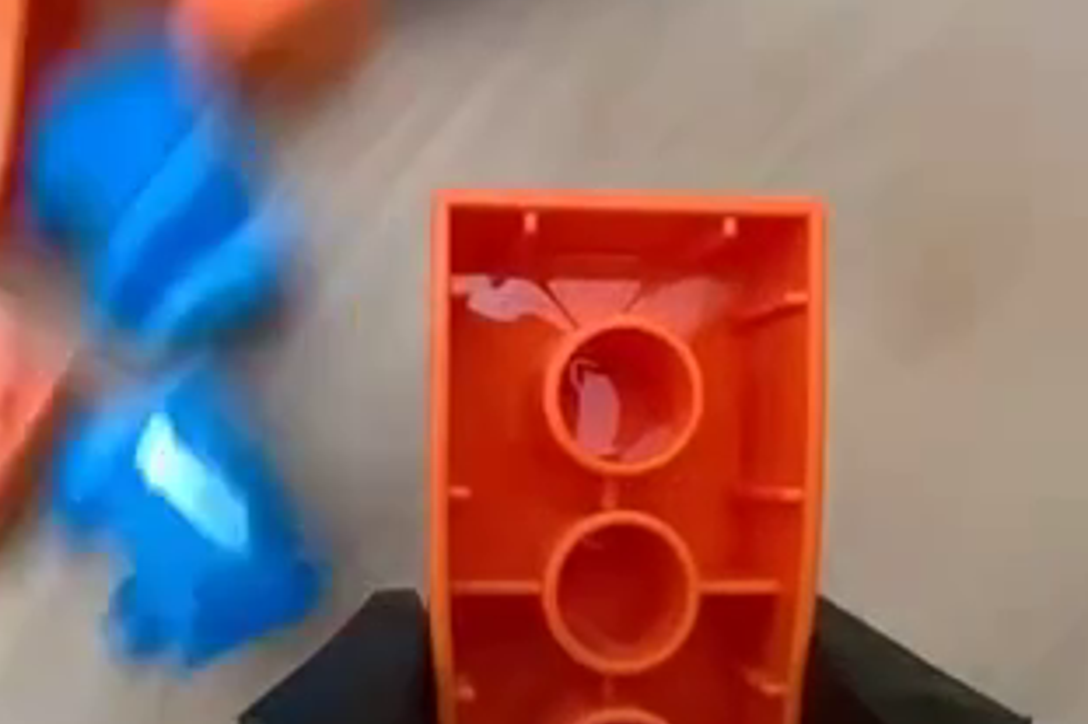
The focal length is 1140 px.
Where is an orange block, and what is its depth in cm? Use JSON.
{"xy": [624, 470], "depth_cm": 9.4}
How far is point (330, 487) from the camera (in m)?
0.166
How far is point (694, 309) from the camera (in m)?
0.104
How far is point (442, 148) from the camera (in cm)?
17.0
